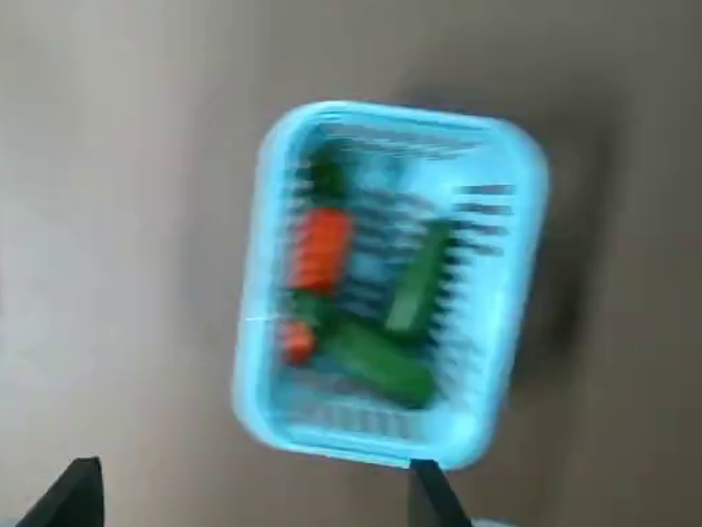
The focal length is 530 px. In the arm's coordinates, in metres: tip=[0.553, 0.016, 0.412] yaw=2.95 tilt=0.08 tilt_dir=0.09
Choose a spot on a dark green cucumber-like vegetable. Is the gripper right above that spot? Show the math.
Dark green cucumber-like vegetable: pixel (405, 322)
Where the gripper would land: (309, 285)
Gap right in the picture ≈ 0.094 m
Gap up in the picture ≈ -0.036 m
Picture right, in the arm's axes = (cos(yaw), sin(yaw)) = (cos(2.95), sin(2.95)) = (-0.982, 0.190)
Picture up, in the arm's axes = (-sin(yaw), cos(yaw)) = (-0.190, -0.982)
Move = gap right * picture right + gap up * picture up = 0.094 * (-0.982, 0.190) + (-0.036) * (-0.190, -0.982) = (-0.085, 0.053) m
Target = tip + move = (0.553, 0.016) + (-0.085, 0.053) = (0.468, 0.069) m
Distance to move = sqrt((-0.085)^2 + 0.053^2) = 0.100 m
Lined up (within 0.02 m)? 0.100 >= 0.02, so no
